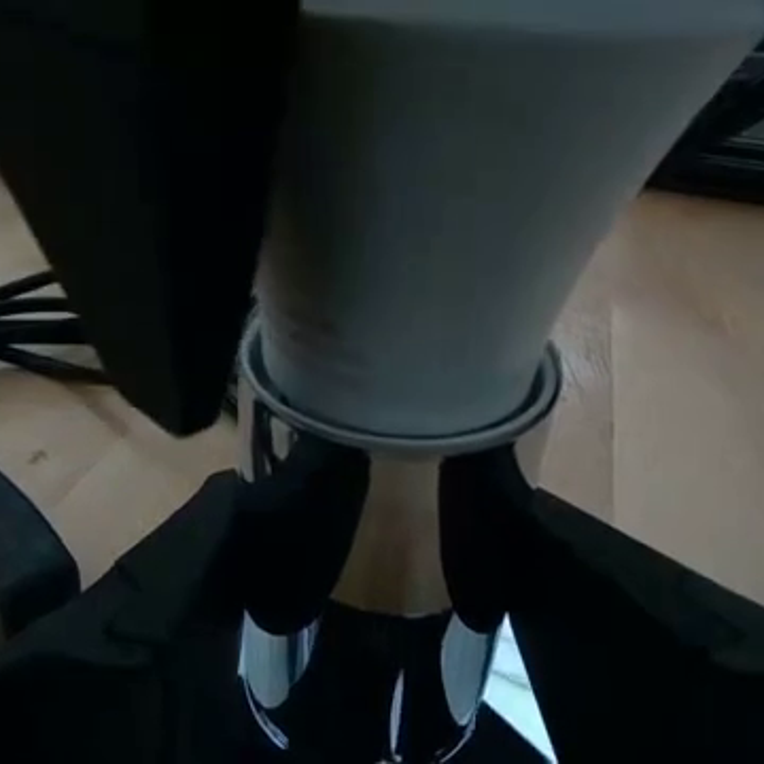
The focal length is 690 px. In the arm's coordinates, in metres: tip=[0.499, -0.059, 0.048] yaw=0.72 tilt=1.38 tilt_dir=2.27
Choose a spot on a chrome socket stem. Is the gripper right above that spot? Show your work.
Chrome socket stem: pixel (383, 529)
Going straight down, the gripper lands at: (336, 695)
Offset right in the picture: about -0.004 m
Offset up in the picture: about -0.027 m, ignoring height (the point only appears above the landing spot because of the viewpoint)
Picture right, in the arm's axes = (cos(yaw), sin(yaw)) = (cos(0.72), sin(0.72)) = (0.752, 0.659)
Picture up, in the arm's axes = (-sin(yaw), cos(yaw)) = (-0.659, 0.752)
Move = offset right * picture right + offset up * picture up = -0.004 * (0.752, 0.659) + (-0.027) * (-0.659, 0.752) = (0.015, -0.023) m
Goal = tip + move = (0.499, -0.059) + (0.015, -0.023) = (0.514, -0.082) m
Distance to move = sqrt(0.015^2 + (-0.023)^2) = 0.027 m
Lined up (within 0.02 m)? 0.027 >= 0.02, so no
